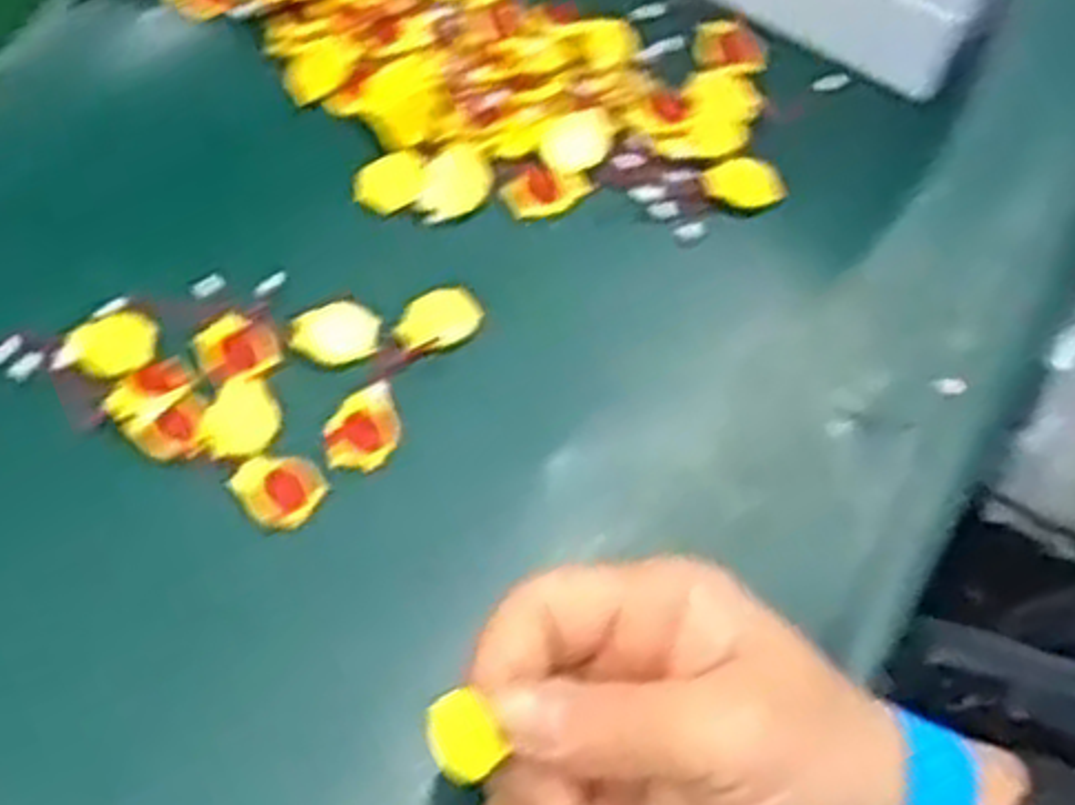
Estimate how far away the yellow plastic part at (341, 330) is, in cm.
50.5
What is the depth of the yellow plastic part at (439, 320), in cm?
50.7
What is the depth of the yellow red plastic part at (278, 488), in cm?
47.4
